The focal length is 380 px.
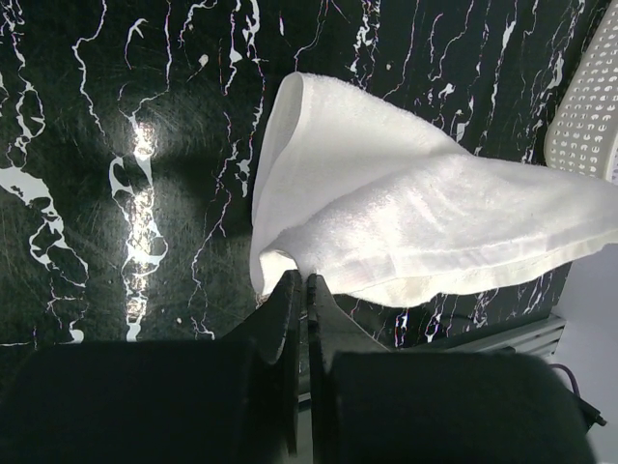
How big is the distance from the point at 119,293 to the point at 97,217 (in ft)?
0.172

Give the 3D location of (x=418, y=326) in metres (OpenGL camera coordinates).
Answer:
(0.130, -0.108, -0.450)

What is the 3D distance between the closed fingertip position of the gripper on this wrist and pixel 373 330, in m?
0.276

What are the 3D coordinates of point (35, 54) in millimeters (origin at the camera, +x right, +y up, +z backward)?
(-135, 89, -183)

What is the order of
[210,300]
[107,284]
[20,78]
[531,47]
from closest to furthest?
[20,78]
[107,284]
[210,300]
[531,47]

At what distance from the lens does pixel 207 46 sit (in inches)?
8.91

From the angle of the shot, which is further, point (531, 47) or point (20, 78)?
point (531, 47)

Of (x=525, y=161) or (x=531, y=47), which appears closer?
(x=531, y=47)

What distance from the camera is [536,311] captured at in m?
0.647

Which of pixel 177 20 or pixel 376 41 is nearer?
pixel 177 20

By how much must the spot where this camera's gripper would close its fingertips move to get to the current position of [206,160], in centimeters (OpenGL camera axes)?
(-6.7, 6.8, -9.8)

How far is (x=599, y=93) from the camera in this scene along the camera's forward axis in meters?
0.431

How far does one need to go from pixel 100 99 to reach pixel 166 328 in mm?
154

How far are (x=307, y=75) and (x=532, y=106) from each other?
1.102ft

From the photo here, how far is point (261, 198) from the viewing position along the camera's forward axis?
0.265 m

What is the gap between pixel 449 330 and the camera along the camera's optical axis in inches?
19.47

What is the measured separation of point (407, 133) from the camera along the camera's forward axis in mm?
311

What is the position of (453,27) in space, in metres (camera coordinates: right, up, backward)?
(0.129, 0.187, -0.335)

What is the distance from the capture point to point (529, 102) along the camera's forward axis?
441 millimetres

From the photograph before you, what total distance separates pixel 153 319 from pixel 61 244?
0.078 meters

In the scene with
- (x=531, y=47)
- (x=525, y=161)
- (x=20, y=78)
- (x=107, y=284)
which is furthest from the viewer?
(x=525, y=161)

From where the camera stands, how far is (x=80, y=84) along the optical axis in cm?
19.7

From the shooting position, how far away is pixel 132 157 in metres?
0.222

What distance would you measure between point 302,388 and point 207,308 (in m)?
0.194

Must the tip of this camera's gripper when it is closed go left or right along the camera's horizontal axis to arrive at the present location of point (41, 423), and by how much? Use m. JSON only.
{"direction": "left", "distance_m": 0.020}

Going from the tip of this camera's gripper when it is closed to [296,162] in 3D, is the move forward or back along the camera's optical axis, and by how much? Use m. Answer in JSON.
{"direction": "forward", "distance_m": 0.116}

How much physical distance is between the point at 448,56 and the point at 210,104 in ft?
0.763
